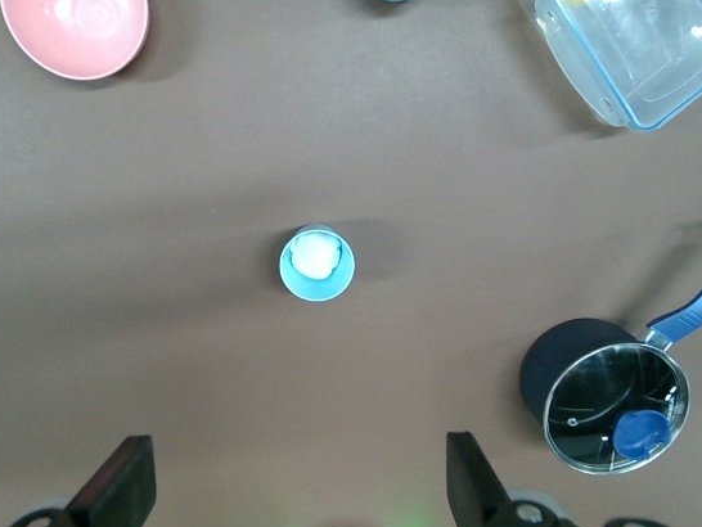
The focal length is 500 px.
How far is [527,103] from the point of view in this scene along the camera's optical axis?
55.9 centimetres

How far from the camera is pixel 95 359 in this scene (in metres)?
0.60

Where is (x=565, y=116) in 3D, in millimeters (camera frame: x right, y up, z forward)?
(242, 167, 566)

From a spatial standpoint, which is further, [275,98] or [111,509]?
[275,98]

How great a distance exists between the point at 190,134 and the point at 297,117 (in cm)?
11.9

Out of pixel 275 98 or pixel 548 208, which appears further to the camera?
pixel 548 208

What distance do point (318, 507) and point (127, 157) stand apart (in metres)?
0.52

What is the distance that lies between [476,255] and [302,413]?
11.78 inches

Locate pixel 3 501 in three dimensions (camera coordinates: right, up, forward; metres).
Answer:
(-0.467, -0.321, 0.650)

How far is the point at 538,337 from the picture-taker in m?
0.64

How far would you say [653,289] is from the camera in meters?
0.63

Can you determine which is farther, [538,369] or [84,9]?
[538,369]

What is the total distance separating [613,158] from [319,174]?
34.3 centimetres

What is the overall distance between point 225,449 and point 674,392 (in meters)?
0.57

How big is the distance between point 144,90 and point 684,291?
2.265 feet

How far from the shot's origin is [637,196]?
0.60 meters

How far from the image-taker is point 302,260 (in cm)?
57.2

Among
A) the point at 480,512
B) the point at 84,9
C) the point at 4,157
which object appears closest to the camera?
the point at 480,512

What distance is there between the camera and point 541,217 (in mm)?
597

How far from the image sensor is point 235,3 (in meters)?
0.51

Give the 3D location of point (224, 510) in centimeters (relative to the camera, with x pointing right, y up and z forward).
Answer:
(-17.5, -34.2, 68.1)

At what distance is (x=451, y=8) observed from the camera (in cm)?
52.5

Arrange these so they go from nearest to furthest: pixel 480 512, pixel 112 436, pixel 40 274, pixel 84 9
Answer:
pixel 480 512 < pixel 84 9 < pixel 40 274 < pixel 112 436
